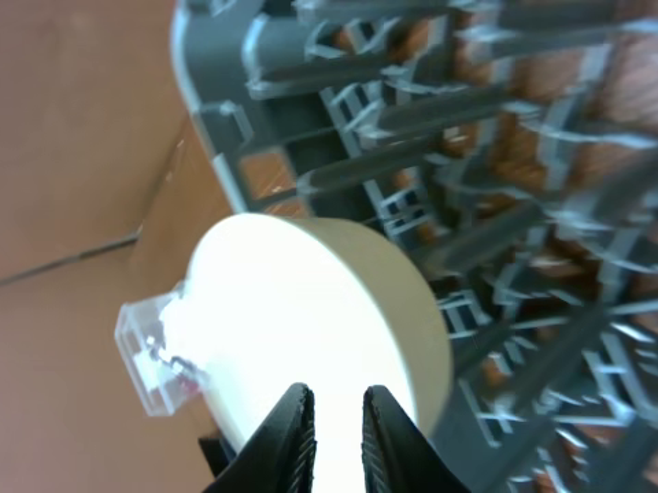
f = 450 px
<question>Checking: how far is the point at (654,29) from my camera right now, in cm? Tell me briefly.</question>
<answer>About 15.1 cm from the camera.</answer>
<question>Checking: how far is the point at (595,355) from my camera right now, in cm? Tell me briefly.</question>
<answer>About 20.0 cm from the camera.</answer>
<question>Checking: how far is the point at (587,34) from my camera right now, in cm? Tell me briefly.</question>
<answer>About 16.0 cm from the camera.</answer>
